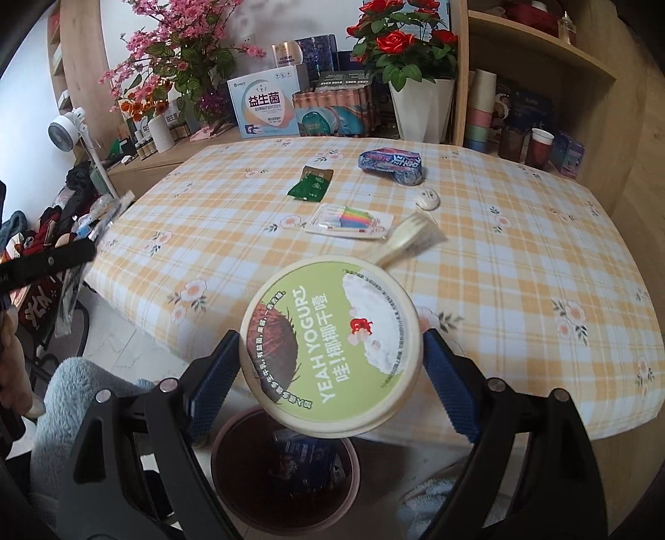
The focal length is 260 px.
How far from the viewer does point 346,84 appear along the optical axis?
62.6 cm

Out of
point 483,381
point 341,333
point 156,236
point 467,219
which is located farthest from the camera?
point 156,236

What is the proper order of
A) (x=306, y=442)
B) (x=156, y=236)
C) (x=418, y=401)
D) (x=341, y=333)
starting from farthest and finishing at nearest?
1. (x=306, y=442)
2. (x=156, y=236)
3. (x=418, y=401)
4. (x=341, y=333)

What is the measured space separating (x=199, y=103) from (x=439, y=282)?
1.202 meters

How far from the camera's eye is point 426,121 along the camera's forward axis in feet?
1.735

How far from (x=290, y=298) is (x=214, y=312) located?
0.193 m

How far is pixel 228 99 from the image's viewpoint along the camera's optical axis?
0.881 m

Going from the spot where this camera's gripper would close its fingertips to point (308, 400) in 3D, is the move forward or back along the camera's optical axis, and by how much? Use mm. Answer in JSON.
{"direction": "back", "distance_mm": 38}

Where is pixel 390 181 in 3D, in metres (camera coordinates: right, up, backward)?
(0.100, 0.147, -0.419)

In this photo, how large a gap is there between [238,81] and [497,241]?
861 millimetres

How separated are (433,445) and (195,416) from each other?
197 mm

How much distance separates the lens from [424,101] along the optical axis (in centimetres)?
48.3

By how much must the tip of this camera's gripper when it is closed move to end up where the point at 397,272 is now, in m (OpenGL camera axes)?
(0.070, 0.029, -0.150)

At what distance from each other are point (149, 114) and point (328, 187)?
3.735 feet

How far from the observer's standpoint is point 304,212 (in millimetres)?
377

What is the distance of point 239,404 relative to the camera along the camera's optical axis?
63.7 cm

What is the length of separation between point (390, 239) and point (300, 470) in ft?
1.720

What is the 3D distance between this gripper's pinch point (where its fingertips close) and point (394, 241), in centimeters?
17.6

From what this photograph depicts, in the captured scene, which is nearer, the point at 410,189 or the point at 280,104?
the point at 410,189

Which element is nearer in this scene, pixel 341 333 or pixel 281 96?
pixel 341 333

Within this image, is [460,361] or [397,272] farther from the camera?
[397,272]

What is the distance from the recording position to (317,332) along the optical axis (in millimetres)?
106

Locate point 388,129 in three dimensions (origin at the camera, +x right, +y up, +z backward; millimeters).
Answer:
(170, 418, -691)

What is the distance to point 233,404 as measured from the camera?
25.14 inches

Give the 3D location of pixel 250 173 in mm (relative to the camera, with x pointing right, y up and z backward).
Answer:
(-177, 197, -503)

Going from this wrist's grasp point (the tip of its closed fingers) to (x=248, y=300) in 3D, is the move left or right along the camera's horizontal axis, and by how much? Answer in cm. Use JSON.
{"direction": "left", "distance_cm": 9.5}

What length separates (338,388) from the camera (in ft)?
0.304
